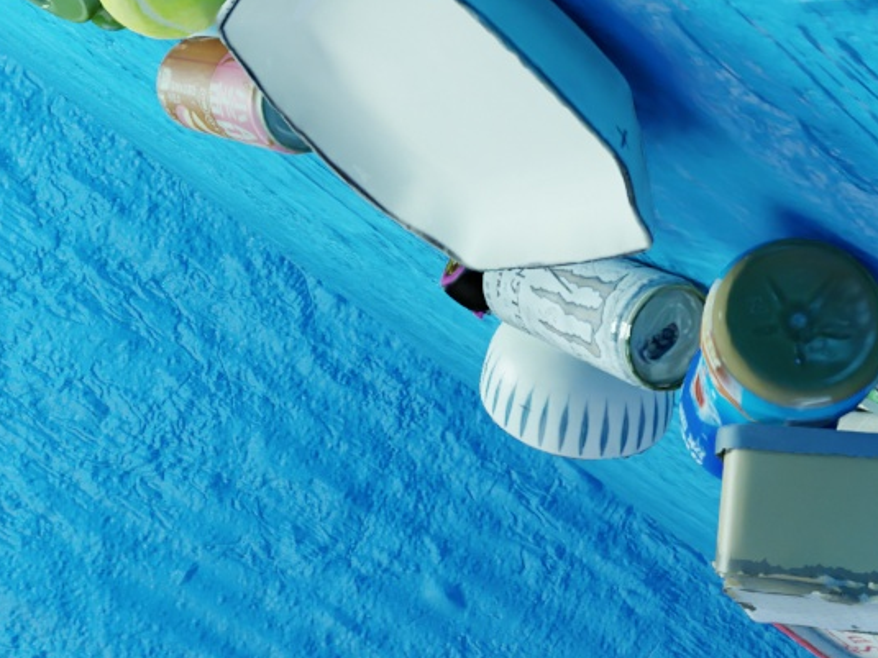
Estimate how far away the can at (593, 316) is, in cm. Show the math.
Edges: (483, 274), (698, 346)
Real span ≈ 11.9 cm
Apparent span = √((698 − 483)² + (346 − 274)²) = 227 px
Focal length ≈ 1510 px
Depth = focal length × real span ÷ apparent span = 1510 × 11.9 ÷ 227 = 79.2 cm
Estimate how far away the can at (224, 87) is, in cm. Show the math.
Edges: (192, 37), (288, 153)
Real span ≈ 8.5 cm
Apparent span = √((288 − 192)² + (153 − 37)²) = 151 px
Depth = focal length × real span ÷ apparent span = 1510 × 8.5 ÷ 151 = 85.0 cm
